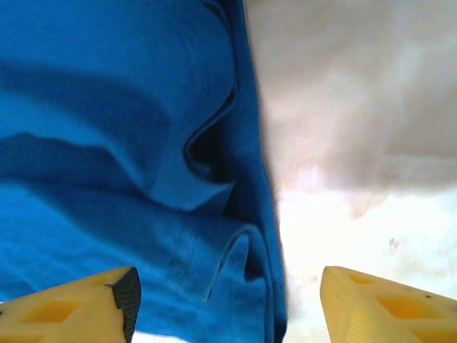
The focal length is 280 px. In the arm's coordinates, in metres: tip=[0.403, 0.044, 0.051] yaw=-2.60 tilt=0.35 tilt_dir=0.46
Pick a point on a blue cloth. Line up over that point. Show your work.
Blue cloth: at (107, 143)
Spot straight below the gripper: (254, 229)
Offset right in the picture: about -0.068 m
Offset up in the picture: about 0.032 m
Picture right, in the arm's axes = (cos(yaw), sin(yaw)) = (cos(-2.60), sin(-2.60)) = (-0.857, -0.516)
Picture up, in the arm's axes = (-sin(yaw), cos(yaw)) = (0.516, -0.857)
Move = offset right * picture right + offset up * picture up = -0.068 * (-0.857, -0.516) + 0.032 * (0.516, -0.857) = (0.075, 0.008) m
New position = tip + move = (0.403, 0.044) + (0.075, 0.008) = (0.478, 0.052) m
Length of the move = sqrt(0.075^2 + 0.008^2) = 0.075 m
Lined up already (within 0.02 m)? 0.075 >= 0.02, so no
